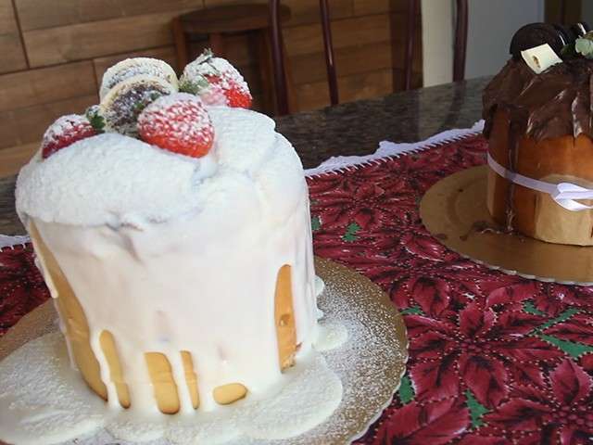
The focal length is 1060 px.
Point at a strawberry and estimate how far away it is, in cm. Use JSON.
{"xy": [177, 125], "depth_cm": 57.3}
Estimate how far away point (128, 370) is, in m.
0.620
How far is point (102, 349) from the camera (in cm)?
62.2
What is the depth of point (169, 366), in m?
0.619
